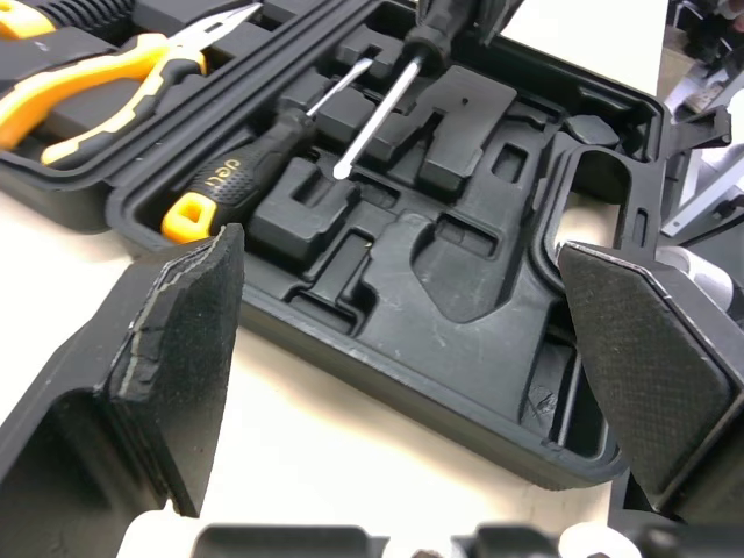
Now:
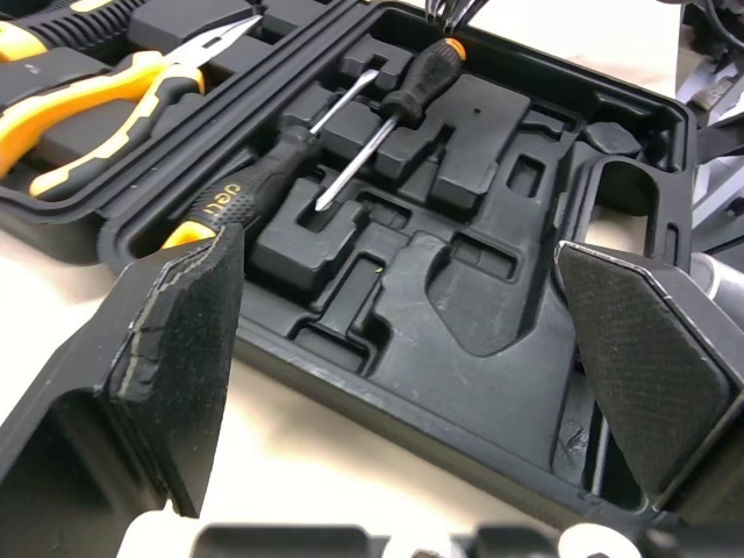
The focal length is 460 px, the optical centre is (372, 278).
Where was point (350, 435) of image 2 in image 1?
[337, 391]
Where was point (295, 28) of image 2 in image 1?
[294, 16]
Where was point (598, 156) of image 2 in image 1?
[577, 146]
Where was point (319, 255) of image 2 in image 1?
[312, 227]
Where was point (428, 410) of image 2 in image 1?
[409, 367]
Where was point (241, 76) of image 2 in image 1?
[241, 60]
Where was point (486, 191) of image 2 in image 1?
[471, 175]
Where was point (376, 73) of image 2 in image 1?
[370, 62]
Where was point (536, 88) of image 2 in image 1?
[522, 81]
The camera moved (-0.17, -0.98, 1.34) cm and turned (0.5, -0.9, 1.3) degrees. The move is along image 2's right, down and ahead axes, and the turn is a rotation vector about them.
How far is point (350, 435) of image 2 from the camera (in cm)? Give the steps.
In image 1: (337, 391)
Lens distortion: small
Corrected for the turn = (337, 391) rotated by (-0.5, 0.9, -1.3) degrees = (347, 396)
Disparity in y = 396 - 435 = -39 px
Pixels from centre = 396 - 278 = 118 px
Depth = (focal length * move down - pixels from centre * move ahead) / disparity = (460 * (-0.98) - 118 * 1.34) / (-39) = (-450.8 - 158.12) / (-39) = -608.92 / (-39) = 15.6 cm
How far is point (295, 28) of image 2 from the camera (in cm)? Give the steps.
In image 1: (294, 16)
Lens distortion: small
Corrected for the turn = (294, 16) rotated by (-0.5, 0.9, -1.3) degrees = (296, 24)
Disparity in y = 24 - 28 = -4 px, too small to triangulate
Estimated depth: about 25.0 cm
